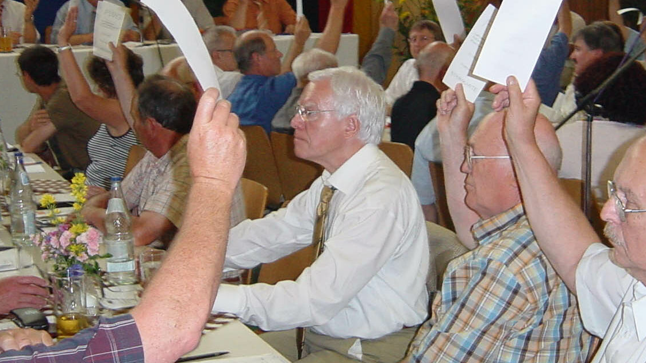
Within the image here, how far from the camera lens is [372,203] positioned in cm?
271

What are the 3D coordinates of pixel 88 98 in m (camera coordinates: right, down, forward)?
(-1.14, -0.41, 4.90)

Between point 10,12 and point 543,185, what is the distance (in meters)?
7.22

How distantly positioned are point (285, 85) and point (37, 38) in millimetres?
3741

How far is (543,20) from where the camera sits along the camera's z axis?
2125 mm

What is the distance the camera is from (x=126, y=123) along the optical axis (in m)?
4.84

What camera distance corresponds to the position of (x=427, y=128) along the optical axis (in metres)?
4.68

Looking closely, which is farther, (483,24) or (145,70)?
(145,70)

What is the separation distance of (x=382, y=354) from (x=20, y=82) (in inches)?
222

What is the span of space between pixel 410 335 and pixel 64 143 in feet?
11.2

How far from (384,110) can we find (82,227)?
971 mm

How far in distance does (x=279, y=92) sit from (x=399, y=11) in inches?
161

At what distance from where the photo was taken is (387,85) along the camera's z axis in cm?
936

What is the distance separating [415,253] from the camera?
2.80 metres

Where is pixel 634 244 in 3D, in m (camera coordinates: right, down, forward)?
(0.55, 0.11, 1.75)

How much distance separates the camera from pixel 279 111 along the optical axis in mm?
5746

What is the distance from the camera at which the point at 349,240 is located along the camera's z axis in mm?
2660

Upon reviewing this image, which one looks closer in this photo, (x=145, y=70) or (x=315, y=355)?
(x=315, y=355)

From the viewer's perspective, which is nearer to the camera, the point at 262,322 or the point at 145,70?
the point at 262,322

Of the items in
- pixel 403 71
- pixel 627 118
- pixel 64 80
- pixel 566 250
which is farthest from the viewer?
pixel 403 71

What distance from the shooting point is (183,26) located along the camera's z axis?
153 centimetres

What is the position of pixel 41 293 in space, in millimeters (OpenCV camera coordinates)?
(-778, 309, 2816)

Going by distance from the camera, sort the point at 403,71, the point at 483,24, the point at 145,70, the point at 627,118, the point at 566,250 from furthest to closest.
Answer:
the point at 145,70, the point at 403,71, the point at 627,118, the point at 483,24, the point at 566,250
